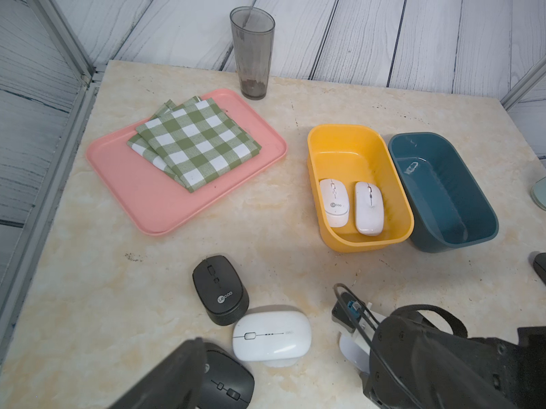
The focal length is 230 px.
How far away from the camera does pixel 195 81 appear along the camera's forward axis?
545 mm

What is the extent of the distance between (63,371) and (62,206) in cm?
21.5

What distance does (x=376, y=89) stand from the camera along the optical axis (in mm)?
614

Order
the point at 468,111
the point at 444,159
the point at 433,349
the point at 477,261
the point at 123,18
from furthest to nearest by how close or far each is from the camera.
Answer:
the point at 468,111
the point at 123,18
the point at 444,159
the point at 477,261
the point at 433,349

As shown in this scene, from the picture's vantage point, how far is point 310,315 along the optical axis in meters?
0.338

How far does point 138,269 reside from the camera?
354 millimetres

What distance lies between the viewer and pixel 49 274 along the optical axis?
0.345 metres

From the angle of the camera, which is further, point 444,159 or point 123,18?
point 123,18

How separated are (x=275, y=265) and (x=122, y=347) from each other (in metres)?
0.218

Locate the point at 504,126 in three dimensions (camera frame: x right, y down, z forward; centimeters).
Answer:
(68.3, -21.8, 60.3)

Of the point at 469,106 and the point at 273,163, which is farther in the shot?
the point at 469,106

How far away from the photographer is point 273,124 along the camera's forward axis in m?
0.513

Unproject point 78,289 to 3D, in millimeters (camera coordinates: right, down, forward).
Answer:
(-256, 108, 338)

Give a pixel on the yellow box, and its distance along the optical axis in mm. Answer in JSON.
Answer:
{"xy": [357, 148], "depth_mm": 481}

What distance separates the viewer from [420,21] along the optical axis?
21.08 inches

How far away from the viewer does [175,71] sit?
55.5cm

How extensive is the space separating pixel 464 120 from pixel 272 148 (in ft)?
1.859

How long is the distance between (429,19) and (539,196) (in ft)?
1.575
